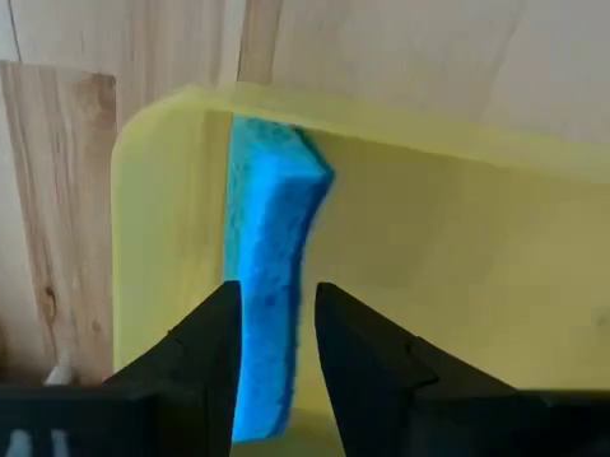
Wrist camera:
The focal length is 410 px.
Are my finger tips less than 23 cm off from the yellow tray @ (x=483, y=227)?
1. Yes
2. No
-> 1
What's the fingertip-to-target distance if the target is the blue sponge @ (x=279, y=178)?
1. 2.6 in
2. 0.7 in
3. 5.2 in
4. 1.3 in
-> 4
